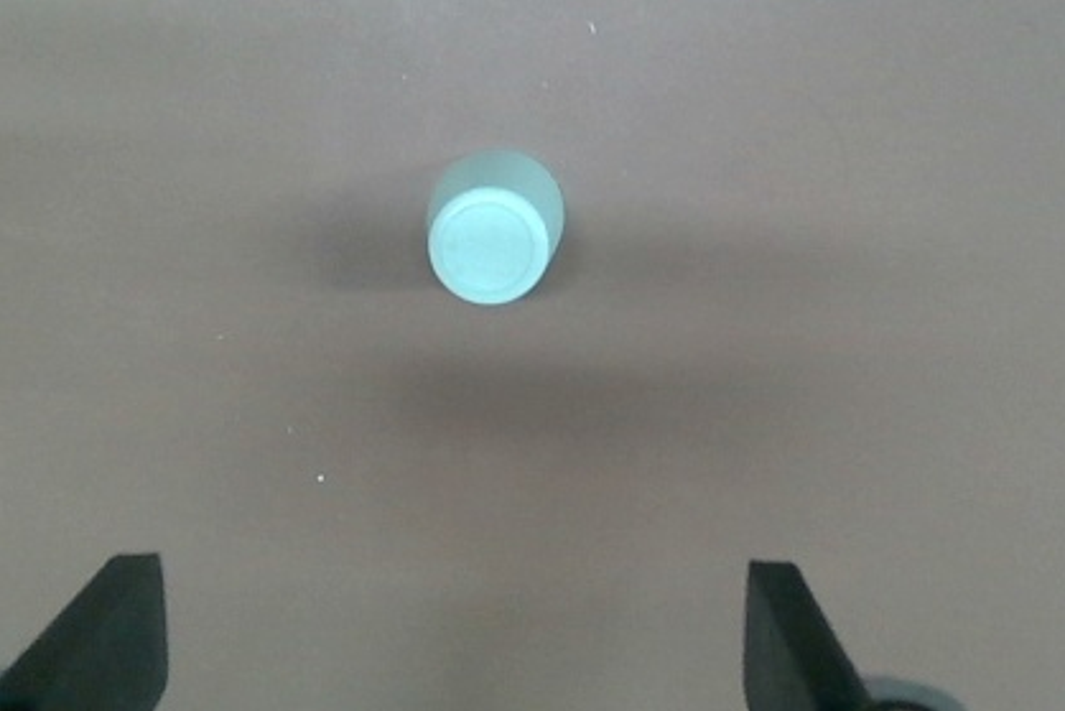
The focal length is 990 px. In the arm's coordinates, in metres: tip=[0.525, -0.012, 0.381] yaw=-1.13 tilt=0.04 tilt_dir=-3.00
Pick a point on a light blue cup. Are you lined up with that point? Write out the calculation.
Light blue cup: pixel (500, 202)
Where the gripper would land: (508, 256)
Gap right in the image ≈ -0.004 m
Gap up in the image ≈ 0.025 m
Image right, in the arm's axes = (cos(yaw), sin(yaw)) = (cos(-1.13), sin(-1.13)) = (0.427, -0.904)
Image up, in the arm's axes = (-sin(yaw), cos(yaw)) = (0.904, 0.427)
Move = gap right × image right + gap up × image up = -0.004 × (0.427, -0.904) + 0.025 × (0.904, 0.427) = (0.021, 0.014) m
Goal = tip + move = (0.525, -0.012) + (0.021, 0.014) = (0.546, 0.002) m
Length of the move = √(0.021² + 0.014²) = 0.025 m
Lined up (within 0.02 m)? 0.025 ≥ 0.02, so no
